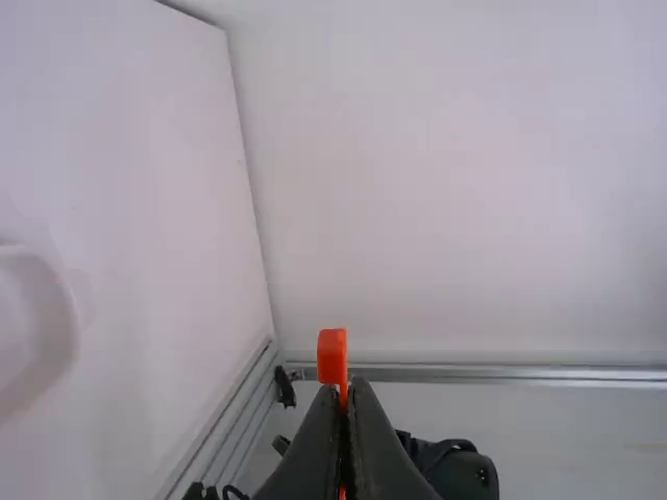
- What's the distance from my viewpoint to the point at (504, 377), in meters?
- Approximately 0.914 m
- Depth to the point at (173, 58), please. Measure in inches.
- Approximately 25.4 in
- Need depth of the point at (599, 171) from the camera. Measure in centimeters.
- Approximately 79.3 cm
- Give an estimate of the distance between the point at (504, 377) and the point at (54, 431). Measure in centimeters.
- Approximately 83.5 cm
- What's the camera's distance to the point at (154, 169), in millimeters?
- Approximately 591 mm
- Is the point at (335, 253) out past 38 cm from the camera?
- Yes
